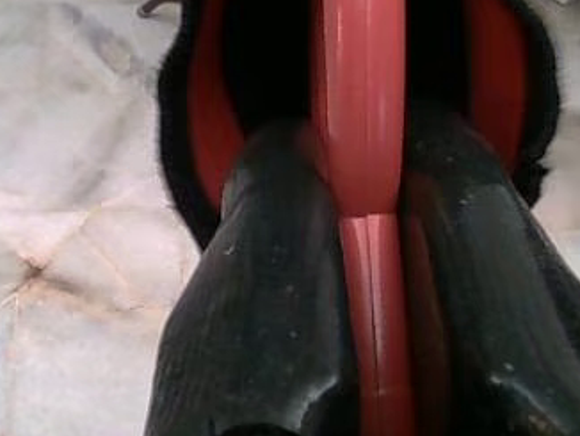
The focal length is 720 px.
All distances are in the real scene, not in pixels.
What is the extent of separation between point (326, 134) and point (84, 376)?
0.890m

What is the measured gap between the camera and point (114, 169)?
115.0cm

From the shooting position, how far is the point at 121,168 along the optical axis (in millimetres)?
1156

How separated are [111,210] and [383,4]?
1.056m

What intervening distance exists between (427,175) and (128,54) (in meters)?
1.366

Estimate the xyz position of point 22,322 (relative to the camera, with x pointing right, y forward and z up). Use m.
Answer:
(-0.356, 0.937, -0.139)

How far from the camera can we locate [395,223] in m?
0.076

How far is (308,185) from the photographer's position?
0.245ft

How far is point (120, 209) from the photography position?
1096 mm

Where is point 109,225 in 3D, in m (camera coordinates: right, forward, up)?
(-0.274, 1.071, -0.010)

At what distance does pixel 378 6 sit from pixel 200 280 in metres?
0.033

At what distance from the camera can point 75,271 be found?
100.4 cm

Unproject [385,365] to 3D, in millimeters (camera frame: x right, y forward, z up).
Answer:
(9, 70, -14)

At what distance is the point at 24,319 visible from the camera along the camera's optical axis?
0.942 metres

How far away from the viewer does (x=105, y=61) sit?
134.3cm

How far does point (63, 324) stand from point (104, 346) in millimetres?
65

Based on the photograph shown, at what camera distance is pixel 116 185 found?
112.6 centimetres
